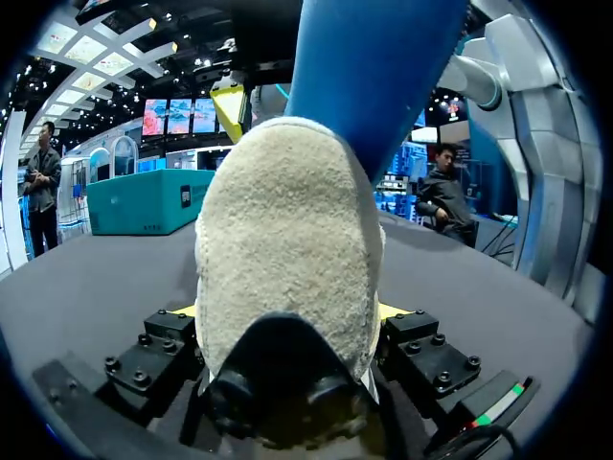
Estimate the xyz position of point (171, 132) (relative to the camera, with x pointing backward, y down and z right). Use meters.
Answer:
(-3.853, -2.400, -3.184)

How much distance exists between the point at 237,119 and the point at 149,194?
376 millimetres

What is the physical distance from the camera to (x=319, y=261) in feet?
0.169

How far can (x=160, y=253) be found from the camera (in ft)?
0.884

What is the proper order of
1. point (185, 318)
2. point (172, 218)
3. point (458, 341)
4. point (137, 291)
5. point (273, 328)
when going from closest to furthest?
1. point (273, 328)
2. point (185, 318)
3. point (458, 341)
4. point (137, 291)
5. point (172, 218)

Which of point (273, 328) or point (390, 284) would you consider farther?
point (390, 284)

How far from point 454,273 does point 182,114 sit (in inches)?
220.77

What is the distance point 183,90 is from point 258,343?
19.126 feet

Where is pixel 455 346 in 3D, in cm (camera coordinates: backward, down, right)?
(-9.7, 8.6, 11.4)

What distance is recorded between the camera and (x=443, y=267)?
225 millimetres

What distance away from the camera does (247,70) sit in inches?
4.44

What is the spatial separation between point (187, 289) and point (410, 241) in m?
0.365

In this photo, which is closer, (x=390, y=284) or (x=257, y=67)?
(x=257, y=67)

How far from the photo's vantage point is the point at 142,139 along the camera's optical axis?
3645 millimetres

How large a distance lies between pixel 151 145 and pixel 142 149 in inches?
12.75

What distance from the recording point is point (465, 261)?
0.238 m

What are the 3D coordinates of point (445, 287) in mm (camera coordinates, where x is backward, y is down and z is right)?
(-177, 65, 162)

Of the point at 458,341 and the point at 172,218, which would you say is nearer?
the point at 458,341

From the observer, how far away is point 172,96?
3557 mm

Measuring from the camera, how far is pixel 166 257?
257 millimetres

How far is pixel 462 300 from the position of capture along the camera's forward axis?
0.149 metres

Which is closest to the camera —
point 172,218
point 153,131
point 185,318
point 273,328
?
point 273,328
